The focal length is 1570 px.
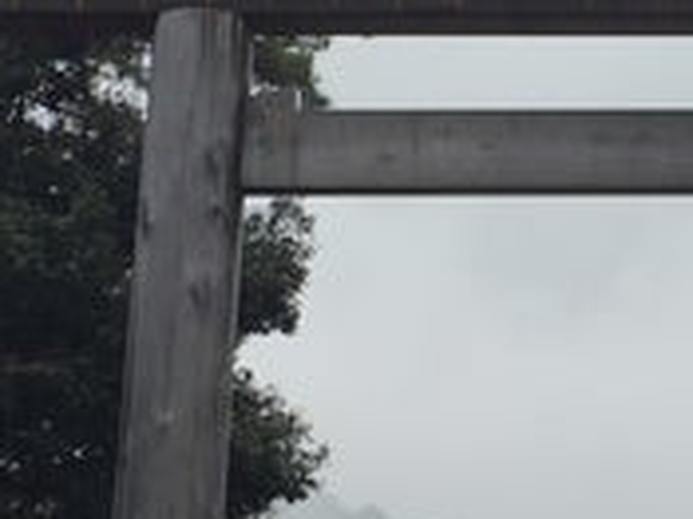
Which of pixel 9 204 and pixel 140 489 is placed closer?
pixel 140 489

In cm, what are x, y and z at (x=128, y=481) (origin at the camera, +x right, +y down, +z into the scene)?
(-72, 75, 550)

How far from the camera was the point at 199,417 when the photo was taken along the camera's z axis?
5528mm

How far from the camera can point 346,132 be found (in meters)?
5.99

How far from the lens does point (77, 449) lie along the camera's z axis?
9702 mm

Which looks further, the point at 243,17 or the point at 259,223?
the point at 259,223

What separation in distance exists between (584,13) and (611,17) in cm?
11

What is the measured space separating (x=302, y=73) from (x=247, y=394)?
104 inches

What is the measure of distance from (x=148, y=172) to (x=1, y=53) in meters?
5.08

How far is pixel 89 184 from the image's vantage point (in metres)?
10.2

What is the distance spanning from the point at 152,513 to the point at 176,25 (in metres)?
1.80

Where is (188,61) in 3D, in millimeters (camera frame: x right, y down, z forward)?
(-570, -731, 5914)

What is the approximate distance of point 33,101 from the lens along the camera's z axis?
11095mm

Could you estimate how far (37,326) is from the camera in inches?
378

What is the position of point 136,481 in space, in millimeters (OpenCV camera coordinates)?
(-698, 751, 5495)

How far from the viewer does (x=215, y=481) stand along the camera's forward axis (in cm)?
558

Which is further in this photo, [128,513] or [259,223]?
[259,223]

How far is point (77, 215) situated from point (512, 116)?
4444mm

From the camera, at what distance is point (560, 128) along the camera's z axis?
590 cm

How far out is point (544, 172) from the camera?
5.84 meters

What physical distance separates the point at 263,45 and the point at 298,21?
5.73 m
